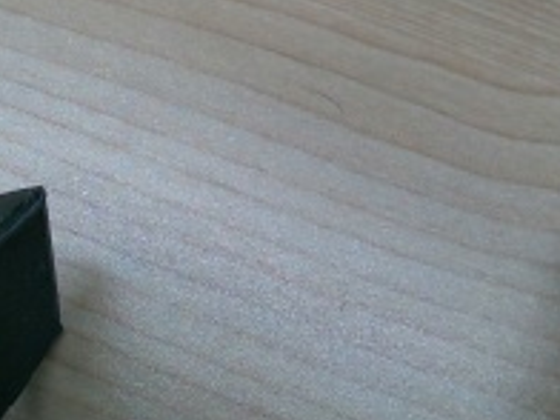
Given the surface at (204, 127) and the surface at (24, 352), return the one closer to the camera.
the surface at (24, 352)
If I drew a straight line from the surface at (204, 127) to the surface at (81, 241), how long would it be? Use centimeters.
2.9 centimeters
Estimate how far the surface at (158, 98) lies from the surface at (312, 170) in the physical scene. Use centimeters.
3.2 centimeters
